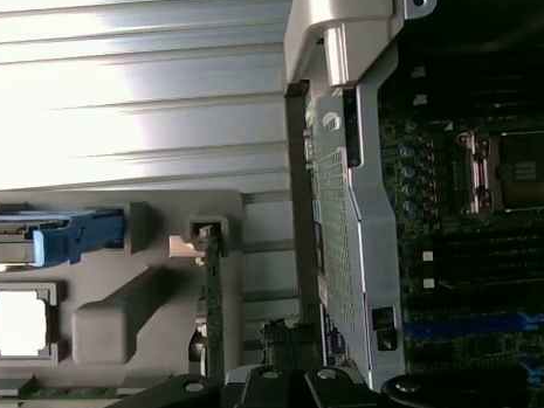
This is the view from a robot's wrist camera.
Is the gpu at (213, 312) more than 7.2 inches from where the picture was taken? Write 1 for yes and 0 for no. 1
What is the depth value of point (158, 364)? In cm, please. About 37 centimetres
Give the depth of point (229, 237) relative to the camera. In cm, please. About 37 centimetres
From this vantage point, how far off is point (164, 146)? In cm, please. About 37 centimetres
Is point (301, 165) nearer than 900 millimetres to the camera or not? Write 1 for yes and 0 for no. 1
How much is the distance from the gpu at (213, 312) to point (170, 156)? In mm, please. About 134 millimetres
